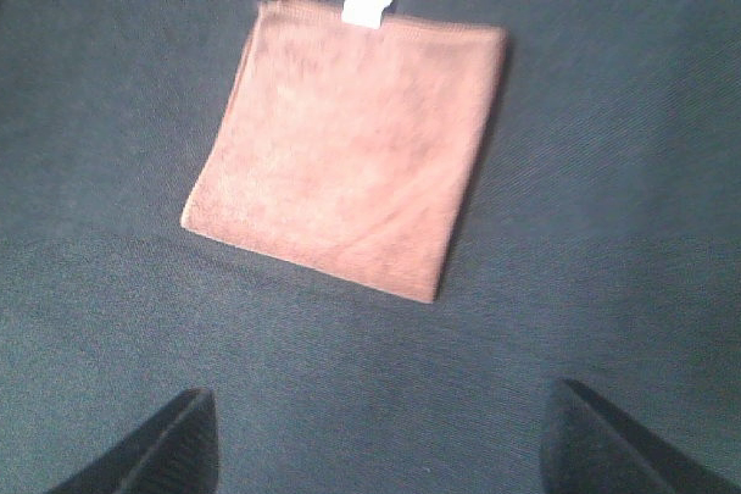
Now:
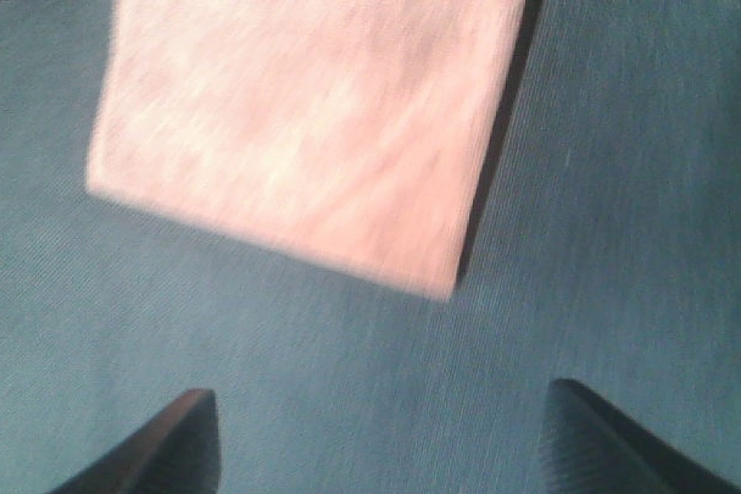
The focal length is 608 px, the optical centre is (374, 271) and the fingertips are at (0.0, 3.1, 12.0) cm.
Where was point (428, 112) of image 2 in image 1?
[423, 185]
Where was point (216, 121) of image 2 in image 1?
[283, 184]
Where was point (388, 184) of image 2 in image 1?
[393, 226]
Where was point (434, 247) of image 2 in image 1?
[422, 267]
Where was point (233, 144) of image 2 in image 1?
[292, 198]
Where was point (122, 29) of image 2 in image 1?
[226, 128]
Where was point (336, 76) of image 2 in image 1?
[367, 162]
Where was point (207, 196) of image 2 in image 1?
[268, 230]
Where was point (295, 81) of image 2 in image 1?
[340, 164]
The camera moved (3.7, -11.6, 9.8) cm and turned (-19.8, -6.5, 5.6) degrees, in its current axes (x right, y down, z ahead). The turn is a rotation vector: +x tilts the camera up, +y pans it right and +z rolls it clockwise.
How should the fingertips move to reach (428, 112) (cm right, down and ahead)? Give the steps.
In image 1: (423, 185)
Lens distortion: small
Without the rotation = (423, 185) rotated by (19.8, 6.5, -5.6) degrees = (483, -63)
Parallax in y = -63 − 112 = -175 px
Pixels from centre = -63 − 271 = -334 px
Depth = (focal length × move down − pixels from centre × move ahead) / parallax = (608 × (-11.6) − (-334) × 9.8) / (-175) = (-7052.8 − (-3273.2)) / (-175) = -3779.6 / (-175) = 21.6 cm
Right of the camera = (x − centre x) × depth / focal length = (428 − 374) × 21.6 / 608 = 1.9 cm
Down from the camera = (y − centre y) × depth / focal length = (112 − 271) × 21.6 / 608 = -5.6 cm
Offset = (right, down, depth) − fingertips = (1.9, -5.6, 21.6) − (0.0, 3.1, 12.0) = (1.9, -8.7, 9.6) cm
Between the fingers? no
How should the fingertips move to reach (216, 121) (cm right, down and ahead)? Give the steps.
In image 1: (283, 184)
Lens distortion: small
Without the rotation = (283, 184) rotated by (19.8, 6.5, -5.6) degrees = (327, -41)
Parallax in y = -41 − 121 = -162 px
Pixels from centre = -41 − 271 = -312 px
Depth = (focal length × move down − pixels from centre × move ahead) / parallax = (608 × (-11.6) − (-312) × 9.8) / (-162) = (-7052.8 − (-3057.6)) / (-162) = -3995.2 / (-162) = 24.7 cm
Right of the camera = (x − centre x) × depth / focal length = (216 − 374) × 24.7 / 608 = -6.4 cm
Down from the camera = (y − centre y) × depth / focal length = (121 − 271) × 24.7 / 608 = -6.1 cm
Offset = (right, down, depth) − fingertips = (-6.4, -6.1, 24.7) − (0.0, 3.1, 12.0) = (-6.4, -9.2, 12.7) cm
Between the fingers? no
